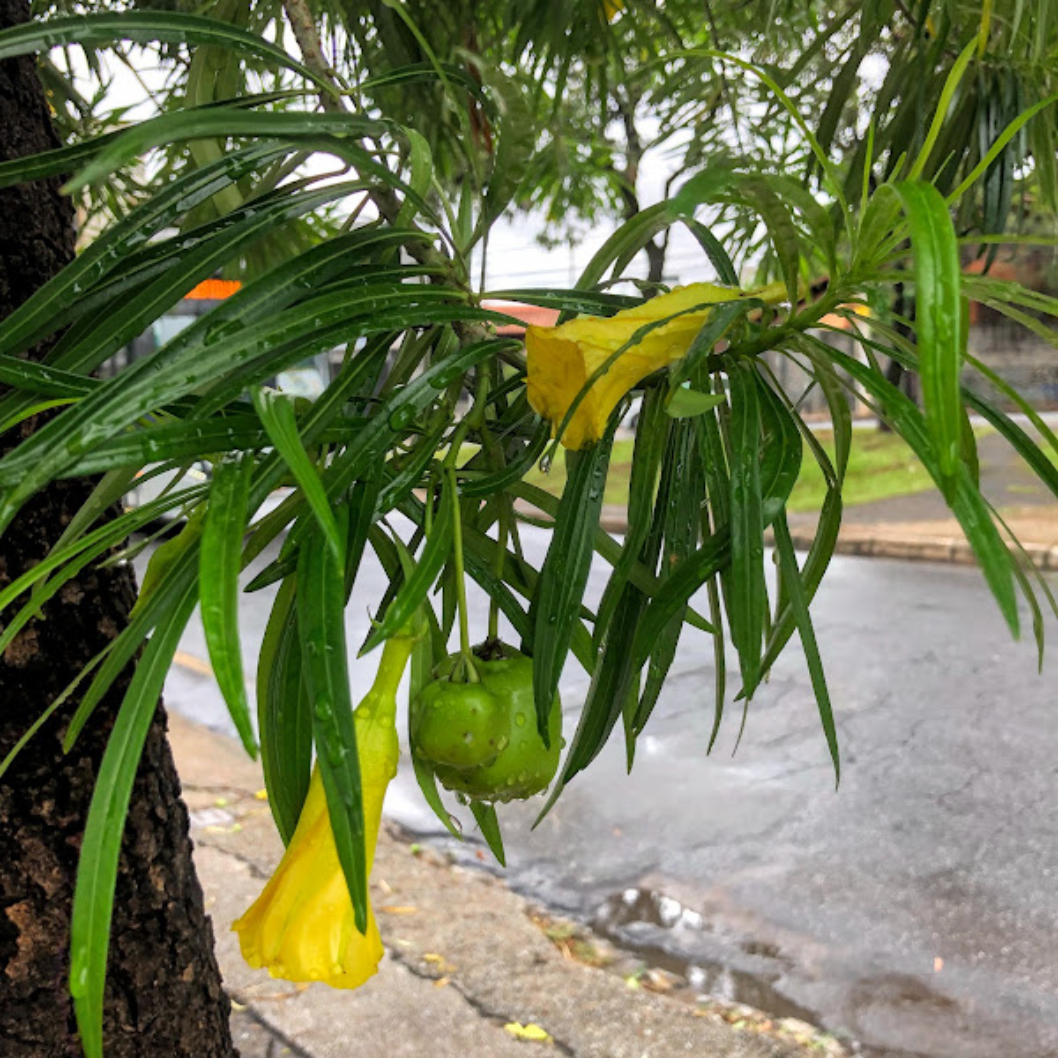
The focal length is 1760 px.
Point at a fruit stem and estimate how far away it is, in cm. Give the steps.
Pixel: (461, 582)
Opposite edges: (450, 466), (469, 681)
Size in the image = √((469 - 450)² + (681 - 466)²) = 216 px
Actual size ≈ 4.7 cm
Distance = focal length · actual size / size in the image = 1760 · 4.7 / 216 = 38.3 cm
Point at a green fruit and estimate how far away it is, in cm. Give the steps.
Pixel: (522, 732)
Opposite edges: (499, 799), (521, 655)
Size in the image = √((521 - 499)² + (799 - 655)²) = 146 px
Actual size ≈ 3.3 cm
Distance = focal length · actual size / size in the image = 1760 · 3.3 / 146 = 39.8 cm
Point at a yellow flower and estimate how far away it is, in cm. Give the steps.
Pixel: (314, 868)
Opposite edges: (290, 977), (402, 635)
Size in the image = √((402 - 290)² + (977 - 635)²) = 360 px
Actual size ≈ 7.5 cm
Distance = focal length · actual size / size in the image = 1760 · 7.5 / 360 = 36.7 cm
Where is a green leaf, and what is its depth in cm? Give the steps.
Pixel: (334, 711)
Opposite edges: (309, 545), (362, 930)
Size in the image = √((362 - 309)² + (930 - 545)²) = 389 px
Actual size ≈ 7.0 cm
Distance = focal length · actual size / size in the image = 1760 · 7.0 / 389 = 31.7 cm
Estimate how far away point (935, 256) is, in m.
0.30
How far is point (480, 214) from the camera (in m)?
0.44
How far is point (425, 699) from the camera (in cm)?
38.4
